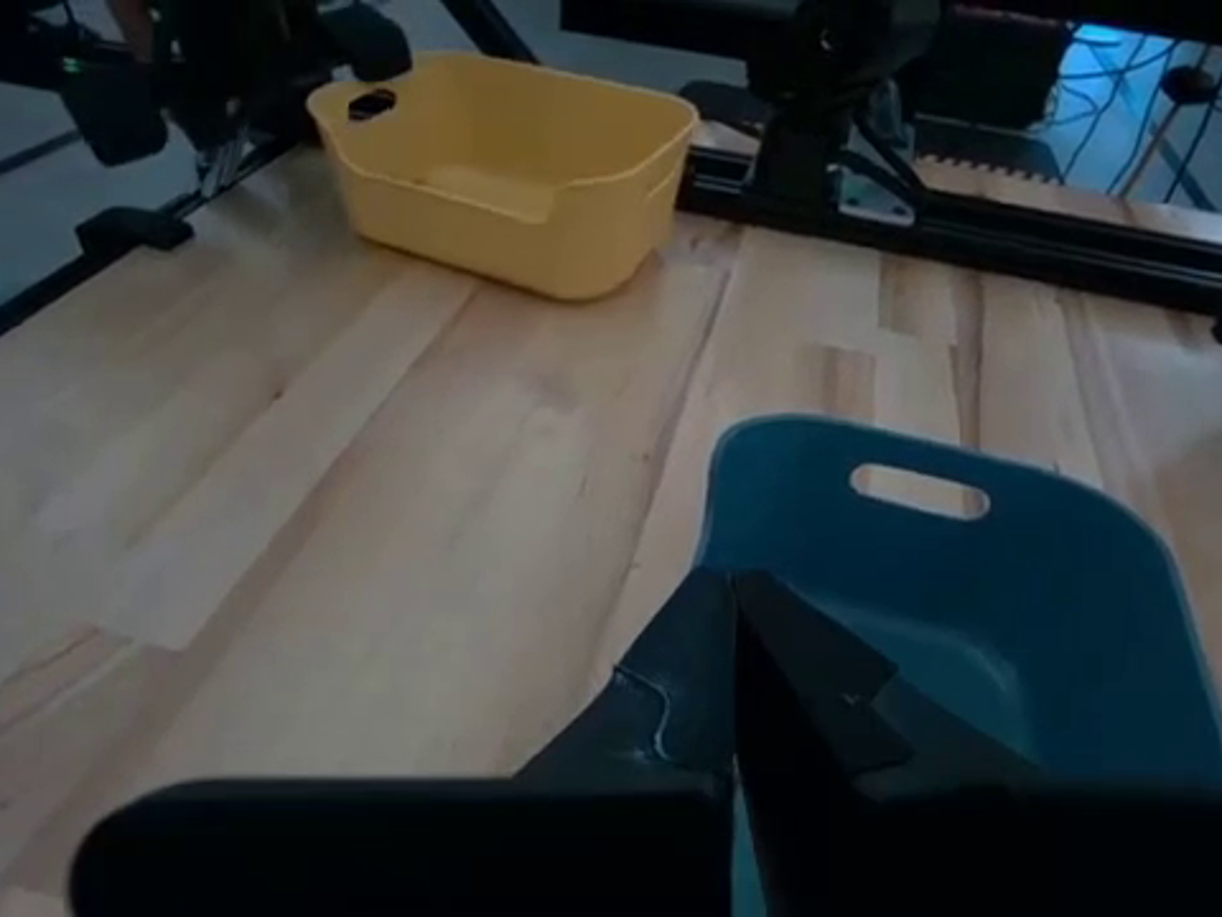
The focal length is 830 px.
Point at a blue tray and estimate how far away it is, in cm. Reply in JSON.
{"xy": [1022, 607], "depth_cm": 29.5}
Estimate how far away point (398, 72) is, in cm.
49.8
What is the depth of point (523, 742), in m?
0.270
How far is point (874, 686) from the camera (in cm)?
7.2
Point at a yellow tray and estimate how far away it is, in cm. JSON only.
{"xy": [512, 166], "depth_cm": 55.3}
